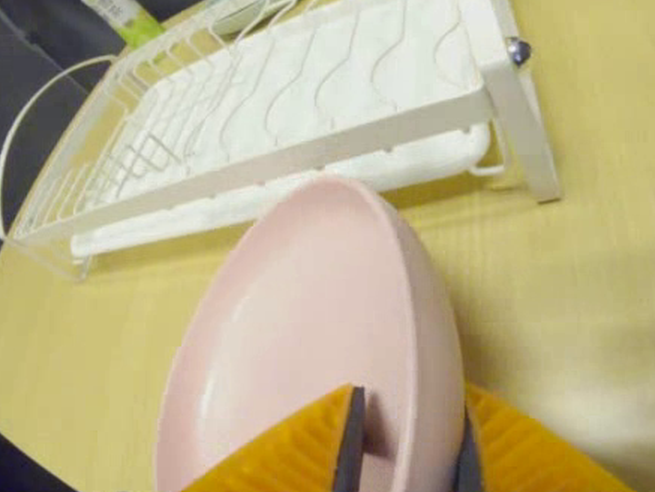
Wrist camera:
nearer the camera, the point at (327, 71) or the point at (529, 291) = point at (529, 291)
camera-nearest of the point at (113, 354) and the point at (618, 113) = point at (618, 113)
est. distance the point at (529, 291) to the point at (113, 354) (cm) = 29
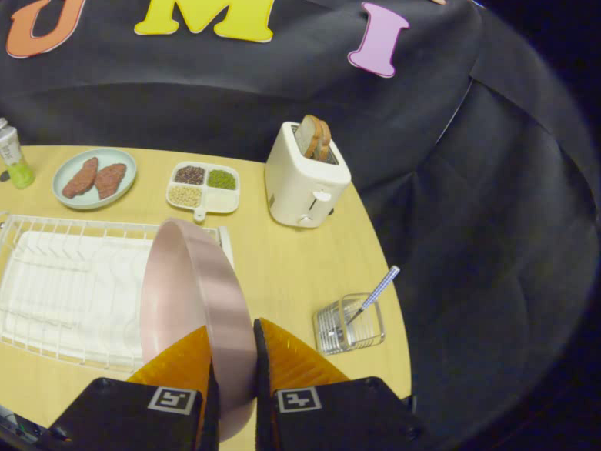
nearer the camera, the point at (53, 124) or the white dish rack at (48, 297) = white dish rack at (48, 297)
camera-nearest of the spoon at (375, 293) and the toaster at (305, 181) = spoon
est. distance the spoon at (375, 293) to the point at (53, 124) (cm) = 95
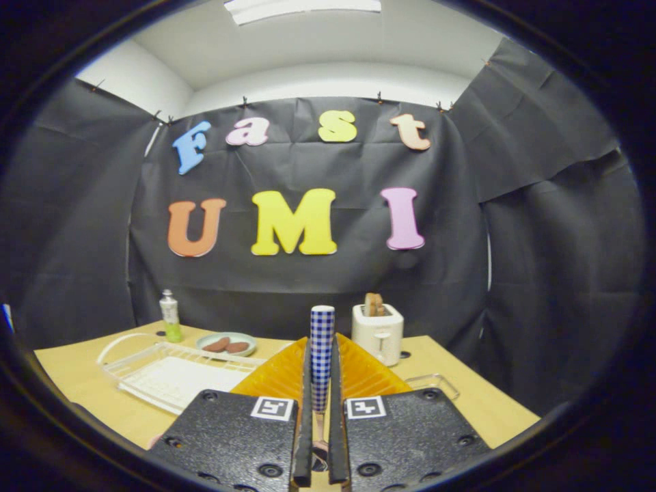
est. distance the point at (457, 184) to the point at (344, 129) (cm) = 63
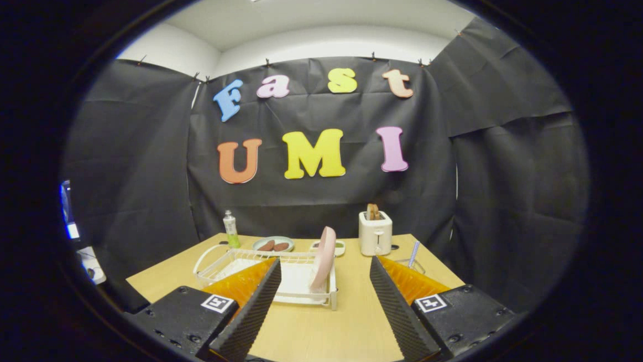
est. distance the small green bottle at (231, 230) to the point at (213, 169) (cm) = 53
